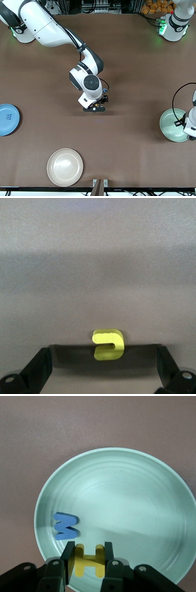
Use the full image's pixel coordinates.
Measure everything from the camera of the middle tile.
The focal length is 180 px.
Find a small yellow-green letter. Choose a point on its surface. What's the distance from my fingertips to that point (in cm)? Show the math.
Where the fingertips would meet: at (104, 349), depth ≈ 16.4 cm
Small yellow-green letter: at (118, 345), depth ≈ 13.7 cm
Ahead = object depth − fingertip depth = 13.7 − 16.4 = -2.7 cm
Right of the fingertips ≈ 1.3 cm
Down from the fingertips ≈ -1.3 cm
Straight-line distance = √(ahead² + right² + down²) = √((-2.7)² + 1.3² + (-1.3)²) = 3.3 cm
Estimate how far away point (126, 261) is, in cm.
13.4
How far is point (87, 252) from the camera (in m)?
0.133
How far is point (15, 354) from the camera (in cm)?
15.1
